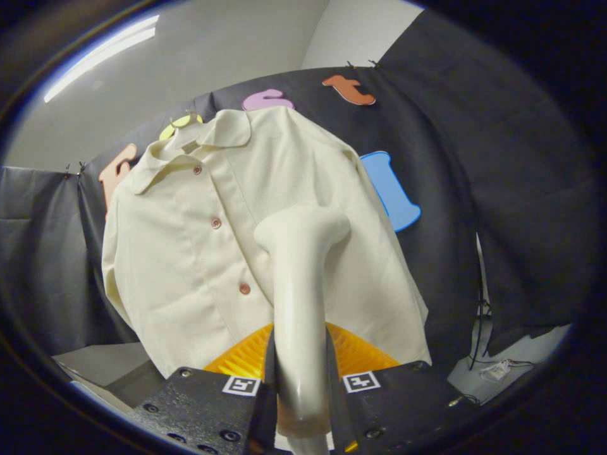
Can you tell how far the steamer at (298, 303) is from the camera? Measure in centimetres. ~12.1 centimetres
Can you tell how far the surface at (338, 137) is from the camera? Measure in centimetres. ~67.0 centimetres
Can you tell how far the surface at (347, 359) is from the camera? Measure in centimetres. ~8.6 centimetres
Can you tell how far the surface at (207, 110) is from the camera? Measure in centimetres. ~65.9 centimetres
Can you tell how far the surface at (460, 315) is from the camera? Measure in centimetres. ~55.0 centimetres
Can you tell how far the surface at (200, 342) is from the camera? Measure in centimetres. ~20.2 centimetres
